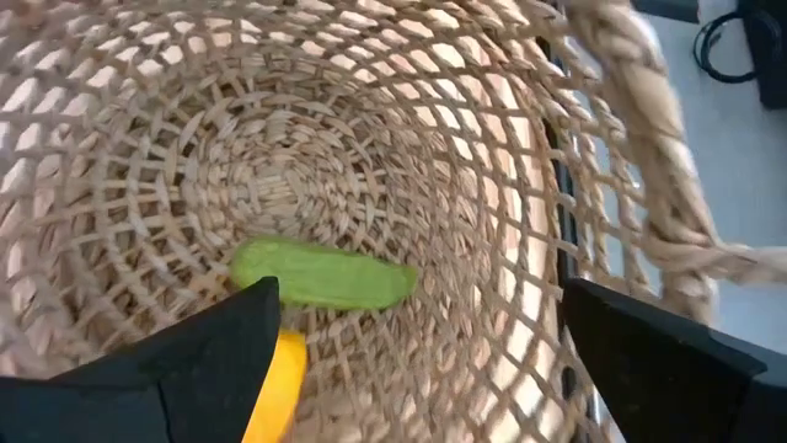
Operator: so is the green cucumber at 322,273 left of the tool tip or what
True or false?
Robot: True.
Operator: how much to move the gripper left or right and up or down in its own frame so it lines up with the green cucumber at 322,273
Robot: Left 5.6 cm, down 6.7 cm.
